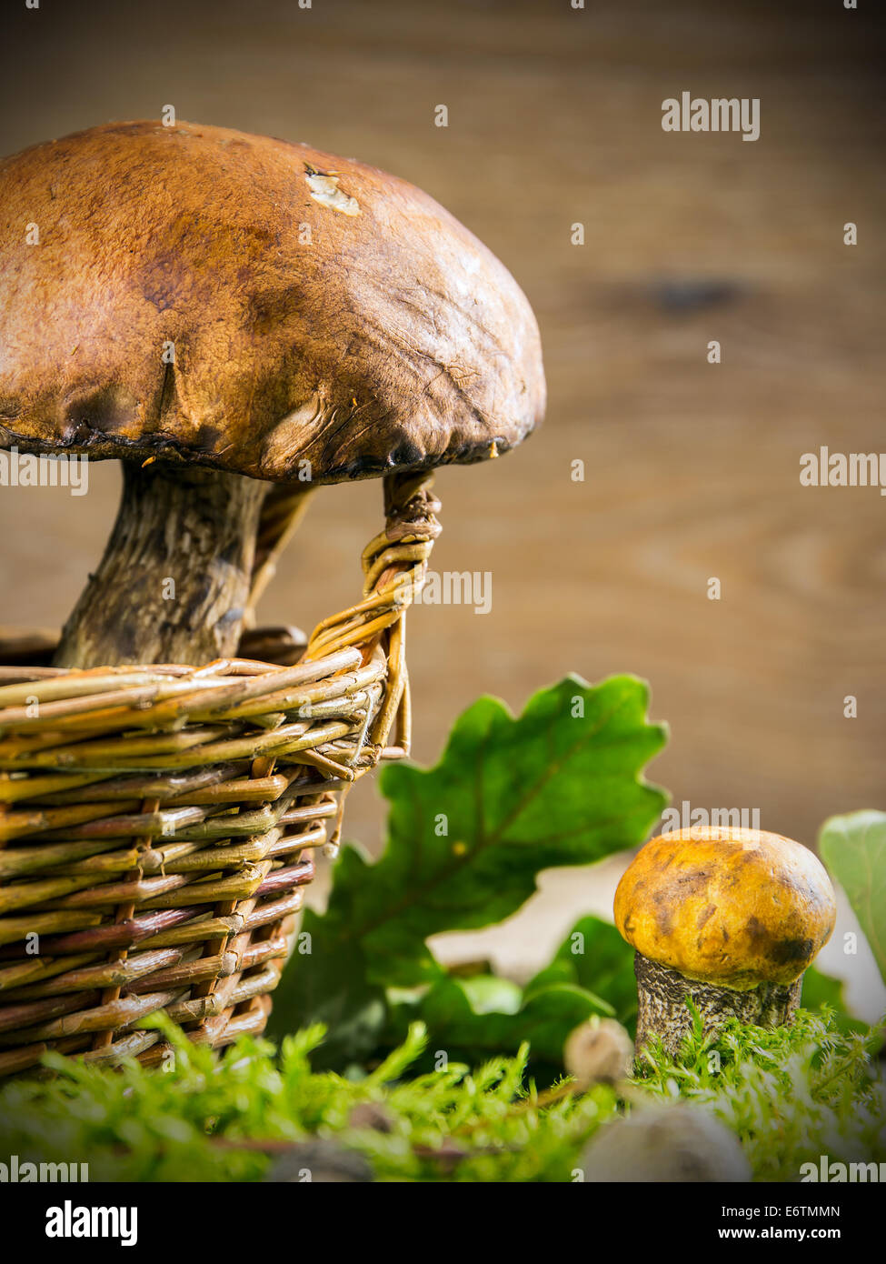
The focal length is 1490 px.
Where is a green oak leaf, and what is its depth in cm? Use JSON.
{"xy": [479, 836], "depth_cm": 32.5}
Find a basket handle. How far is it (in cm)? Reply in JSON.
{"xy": [388, 599], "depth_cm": 25.6}
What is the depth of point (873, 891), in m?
0.291
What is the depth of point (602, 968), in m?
0.326
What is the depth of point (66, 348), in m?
0.239
